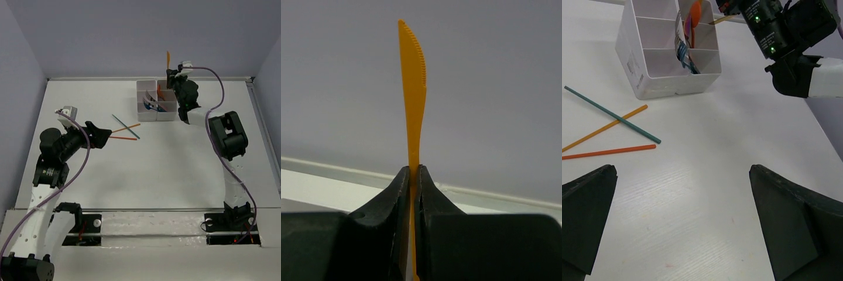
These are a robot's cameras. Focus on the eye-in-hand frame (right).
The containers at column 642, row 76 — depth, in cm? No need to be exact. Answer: 40
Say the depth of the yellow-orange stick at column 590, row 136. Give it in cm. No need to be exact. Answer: 37
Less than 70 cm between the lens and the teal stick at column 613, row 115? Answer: yes
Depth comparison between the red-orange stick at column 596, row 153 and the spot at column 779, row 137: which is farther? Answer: spot at column 779, row 137
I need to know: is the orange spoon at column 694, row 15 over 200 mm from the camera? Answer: yes
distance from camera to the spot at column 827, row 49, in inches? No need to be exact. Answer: 30
